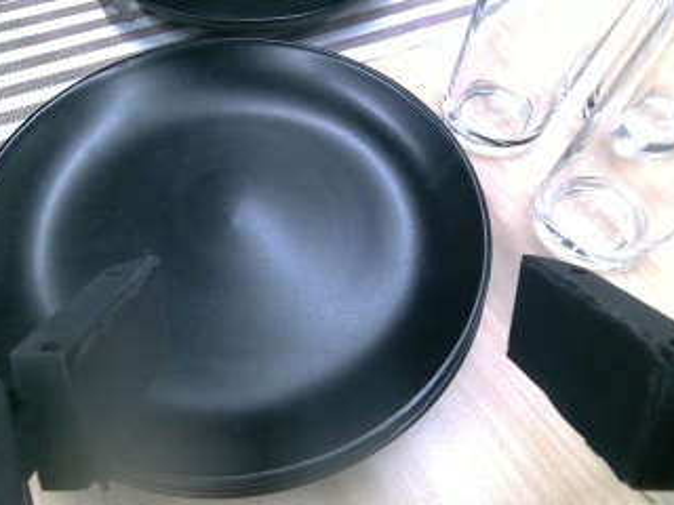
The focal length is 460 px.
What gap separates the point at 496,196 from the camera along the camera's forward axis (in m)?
0.245

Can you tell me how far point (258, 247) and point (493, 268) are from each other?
0.364 feet

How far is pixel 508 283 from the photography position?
0.219 metres

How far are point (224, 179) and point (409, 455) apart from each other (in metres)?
0.145

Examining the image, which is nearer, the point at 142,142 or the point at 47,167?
the point at 47,167

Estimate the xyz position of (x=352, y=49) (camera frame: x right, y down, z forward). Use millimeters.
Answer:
(10, -133, 299)

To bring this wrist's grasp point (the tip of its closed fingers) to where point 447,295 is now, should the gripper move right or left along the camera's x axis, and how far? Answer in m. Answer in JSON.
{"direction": "right", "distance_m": 0.043}

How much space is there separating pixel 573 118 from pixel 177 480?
0.280 metres

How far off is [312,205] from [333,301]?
5.0 centimetres

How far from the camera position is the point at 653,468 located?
0.073m

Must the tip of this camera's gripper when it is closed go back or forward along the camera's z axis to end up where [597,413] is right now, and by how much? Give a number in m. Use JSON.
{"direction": "back", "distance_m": 0.032}

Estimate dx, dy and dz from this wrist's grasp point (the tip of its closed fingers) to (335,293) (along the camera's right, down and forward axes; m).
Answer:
(0.000, 0.011, 0.078)

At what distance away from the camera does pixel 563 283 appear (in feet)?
0.290

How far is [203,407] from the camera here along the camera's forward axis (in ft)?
0.513

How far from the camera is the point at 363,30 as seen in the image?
31.1 cm

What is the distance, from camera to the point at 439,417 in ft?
0.606

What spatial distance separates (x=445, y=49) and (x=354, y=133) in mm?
124

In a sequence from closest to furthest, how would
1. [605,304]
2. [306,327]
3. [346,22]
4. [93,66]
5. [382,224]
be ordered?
[605,304], [306,327], [382,224], [93,66], [346,22]

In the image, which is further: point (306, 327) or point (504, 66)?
point (504, 66)

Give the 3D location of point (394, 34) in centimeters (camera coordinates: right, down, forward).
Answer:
(3.8, -14.7, 31.1)

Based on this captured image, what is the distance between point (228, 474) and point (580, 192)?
17.7cm

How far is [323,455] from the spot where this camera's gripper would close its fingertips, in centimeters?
6.1

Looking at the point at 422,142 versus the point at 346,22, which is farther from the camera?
the point at 346,22

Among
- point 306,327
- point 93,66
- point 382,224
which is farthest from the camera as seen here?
point 93,66

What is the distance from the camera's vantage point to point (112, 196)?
0.671ft

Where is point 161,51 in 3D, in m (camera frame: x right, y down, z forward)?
(-0.091, -0.104, 0.228)

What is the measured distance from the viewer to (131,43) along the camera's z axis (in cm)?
28.6
